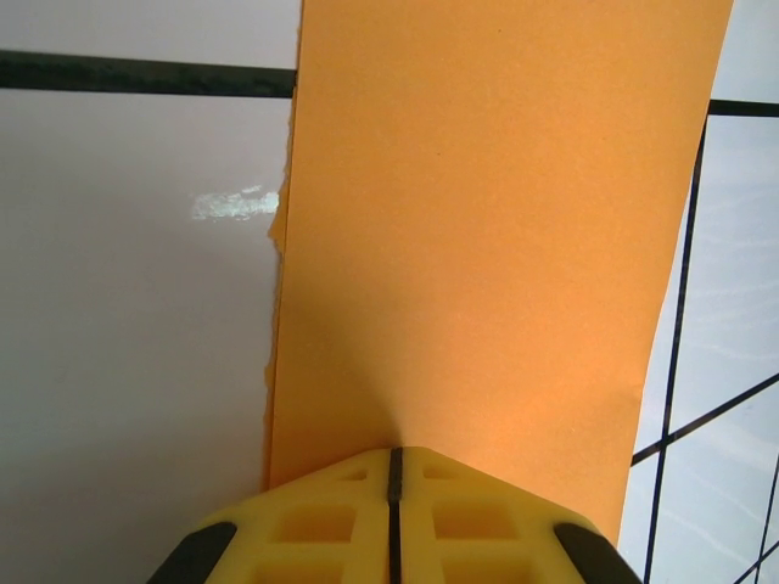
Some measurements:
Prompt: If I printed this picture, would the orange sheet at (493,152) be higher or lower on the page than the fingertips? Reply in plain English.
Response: In the picture, the orange sheet at (493,152) appears higher than the fingertips.

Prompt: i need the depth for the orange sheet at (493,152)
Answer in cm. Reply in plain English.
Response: The camera is 9.1 centimetres from the orange sheet at (493,152).

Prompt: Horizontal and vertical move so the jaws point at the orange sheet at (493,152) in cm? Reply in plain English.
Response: It needs 1.9 centimetres right and 5.6 centimetres up.

